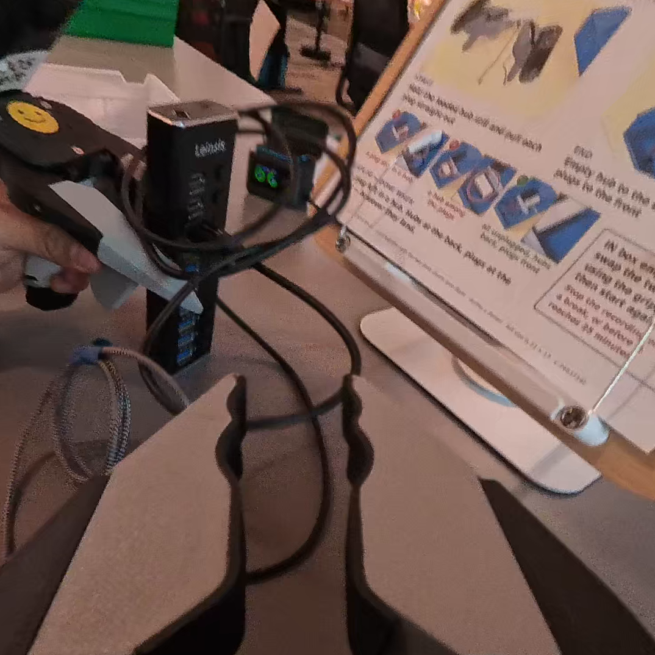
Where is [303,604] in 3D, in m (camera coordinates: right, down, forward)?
(-0.013, 0.142, 0.226)

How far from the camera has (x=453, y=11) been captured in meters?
0.386

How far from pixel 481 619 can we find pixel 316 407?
287mm

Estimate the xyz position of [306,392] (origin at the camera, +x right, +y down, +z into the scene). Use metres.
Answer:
(-0.017, 0.052, 0.355)

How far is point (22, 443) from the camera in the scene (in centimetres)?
26.9

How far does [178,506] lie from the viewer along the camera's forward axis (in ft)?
0.265

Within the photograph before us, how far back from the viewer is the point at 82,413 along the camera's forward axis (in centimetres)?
30.0

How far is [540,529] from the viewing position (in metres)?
0.080

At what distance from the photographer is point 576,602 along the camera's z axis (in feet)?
0.218

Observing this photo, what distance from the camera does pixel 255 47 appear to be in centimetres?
437.8

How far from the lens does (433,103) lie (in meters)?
0.376

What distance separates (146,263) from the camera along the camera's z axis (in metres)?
0.283

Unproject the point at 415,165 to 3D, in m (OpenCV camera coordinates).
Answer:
(0.057, -0.103, 0.370)
